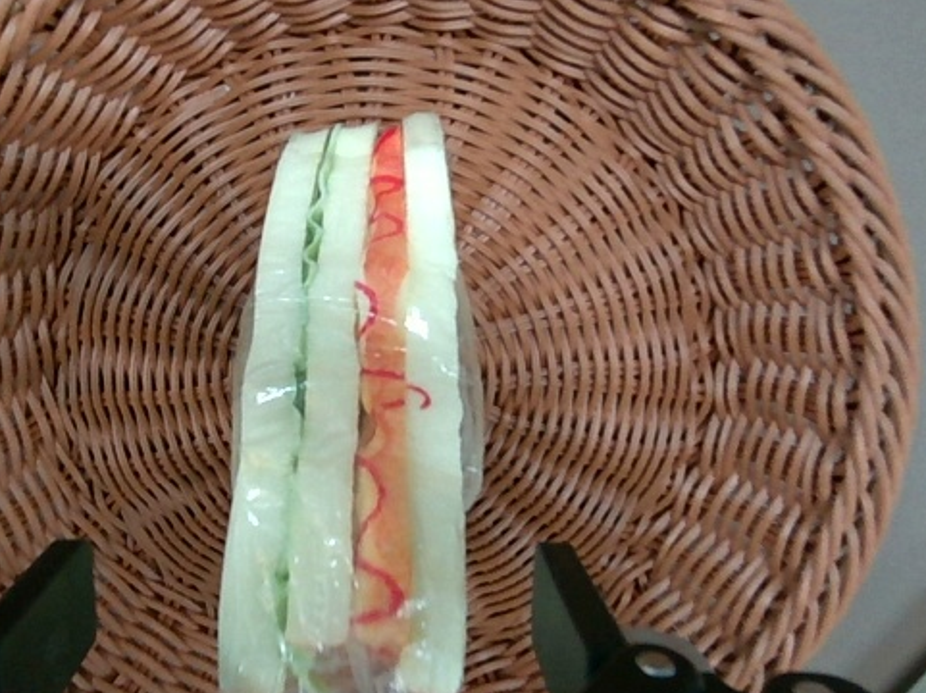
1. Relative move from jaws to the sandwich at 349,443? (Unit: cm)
0.7 centimeters to the right / 2.5 centimeters up / 0.2 centimeters forward
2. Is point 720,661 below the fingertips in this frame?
yes
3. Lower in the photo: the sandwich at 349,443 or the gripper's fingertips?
the gripper's fingertips
